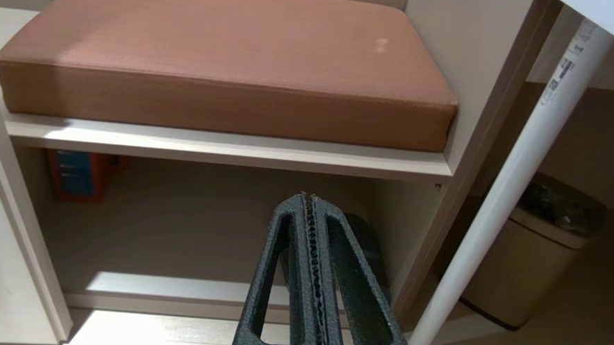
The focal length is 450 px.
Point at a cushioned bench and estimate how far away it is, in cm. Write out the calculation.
Position in the image: (226, 60)
Endpoints: (10, 39), (444, 79)
Apparent size = √((444 − 10)² + (79 − 39)²) = 436 px
Real size ≈ 65.2 cm
Distance = focal length × real size ÷ apparent size = 450 × 65.2 ÷ 436 = 67.3 cm
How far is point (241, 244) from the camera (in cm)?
102.6
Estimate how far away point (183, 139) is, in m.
0.668
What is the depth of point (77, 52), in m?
0.648
